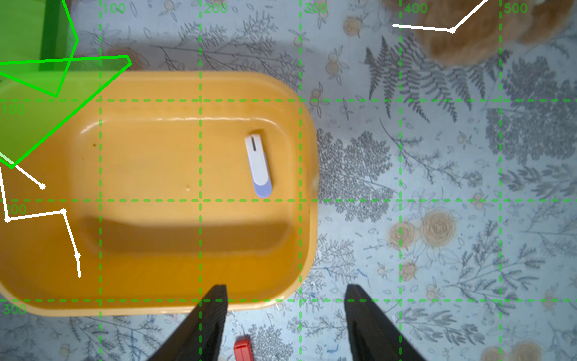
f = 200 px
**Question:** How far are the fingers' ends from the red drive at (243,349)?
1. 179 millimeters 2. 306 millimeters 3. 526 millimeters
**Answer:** 1

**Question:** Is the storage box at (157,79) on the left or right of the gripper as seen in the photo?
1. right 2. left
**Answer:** 2

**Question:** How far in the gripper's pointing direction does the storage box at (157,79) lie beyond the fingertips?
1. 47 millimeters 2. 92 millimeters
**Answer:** 2

